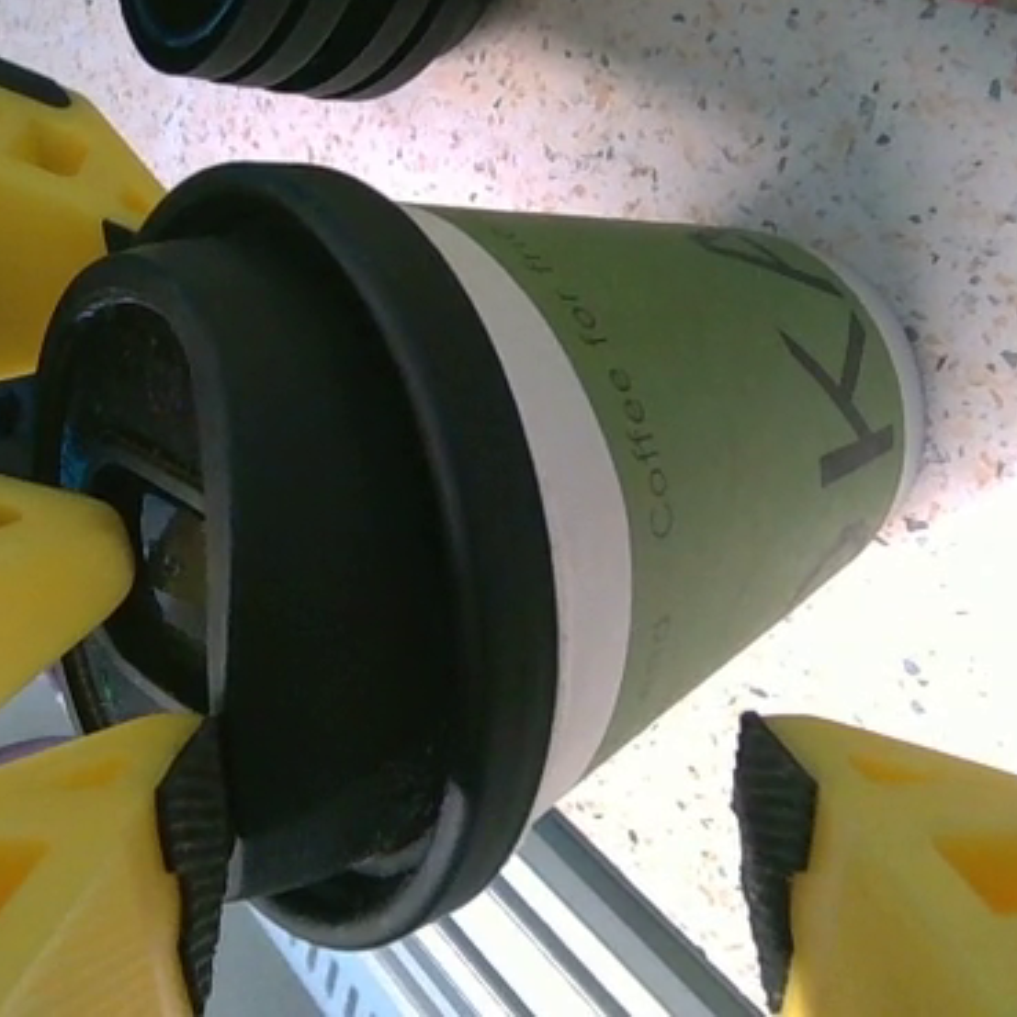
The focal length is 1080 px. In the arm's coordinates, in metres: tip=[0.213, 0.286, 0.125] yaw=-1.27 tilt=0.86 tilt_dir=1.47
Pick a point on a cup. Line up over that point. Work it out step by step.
Cup: pixel (740, 412)
Spot straight below the gripper: (483, 767)
Error right in the picture: about -0.007 m (measured in the arm's xy plane; from this camera angle, the point appears right of the landing spot)
Error up in the picture: about 0.024 m
Picture right, in the arm's axes = (cos(yaw), sin(yaw)) = (cos(-1.27), sin(-1.27)) = (0.296, -0.955)
Picture up, in the arm's axes = (-sin(yaw), cos(yaw)) = (0.955, 0.296)
Move = error right * picture right + error up * picture up = -0.007 * (0.296, -0.955) + 0.024 * (0.955, 0.296) = (0.021, 0.014) m
Target = tip + move = (0.213, 0.286) + (0.021, 0.014) = (0.234, 0.300) m
Distance to move = sqrt(0.021^2 + 0.014^2) = 0.025 m
Lined up before the move (within 0.02 m)? 0.025 >= 0.02, so no
